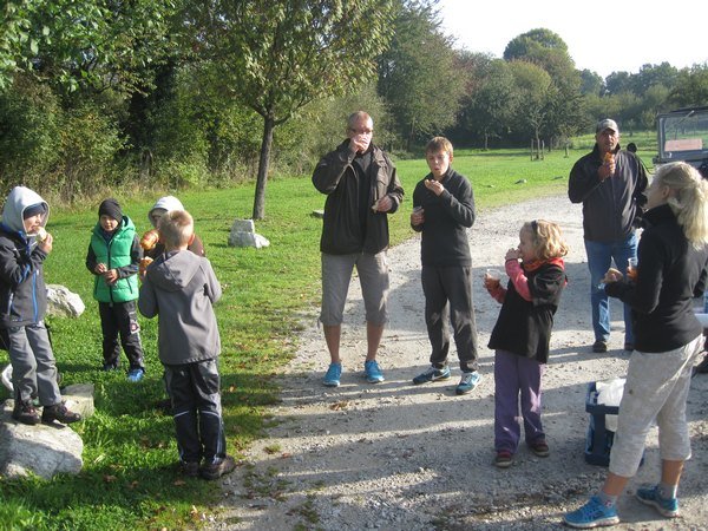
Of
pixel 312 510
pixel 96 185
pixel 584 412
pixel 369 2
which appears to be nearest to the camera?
pixel 312 510

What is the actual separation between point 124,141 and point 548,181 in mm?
14947

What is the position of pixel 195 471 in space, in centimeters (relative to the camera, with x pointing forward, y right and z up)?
(404, -96, -124)

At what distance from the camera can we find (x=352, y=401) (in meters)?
5.31

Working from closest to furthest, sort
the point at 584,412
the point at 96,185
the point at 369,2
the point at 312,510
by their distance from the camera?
the point at 312,510
the point at 584,412
the point at 369,2
the point at 96,185

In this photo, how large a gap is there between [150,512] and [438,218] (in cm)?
303

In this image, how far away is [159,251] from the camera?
18.7 ft

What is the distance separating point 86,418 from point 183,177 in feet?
64.7

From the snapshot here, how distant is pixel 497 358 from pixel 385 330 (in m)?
2.96

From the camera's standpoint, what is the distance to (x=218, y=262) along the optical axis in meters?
10.9

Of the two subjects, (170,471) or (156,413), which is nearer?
(170,471)

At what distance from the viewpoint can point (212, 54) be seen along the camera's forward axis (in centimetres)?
1384

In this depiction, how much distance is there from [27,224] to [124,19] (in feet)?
30.8

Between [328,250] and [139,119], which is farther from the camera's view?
[139,119]

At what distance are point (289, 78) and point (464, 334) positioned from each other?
1020 centimetres

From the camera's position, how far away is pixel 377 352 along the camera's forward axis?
618 centimetres

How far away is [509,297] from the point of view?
4289mm

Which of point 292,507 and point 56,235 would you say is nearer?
point 292,507

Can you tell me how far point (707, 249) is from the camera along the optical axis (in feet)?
11.7

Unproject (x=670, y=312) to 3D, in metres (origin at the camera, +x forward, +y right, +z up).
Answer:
(3.44, 1.63, -0.24)

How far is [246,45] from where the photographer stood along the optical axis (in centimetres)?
1324

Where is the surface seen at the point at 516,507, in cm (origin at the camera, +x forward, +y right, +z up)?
(370, 89, -134)

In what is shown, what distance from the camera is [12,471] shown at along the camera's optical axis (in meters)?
3.85
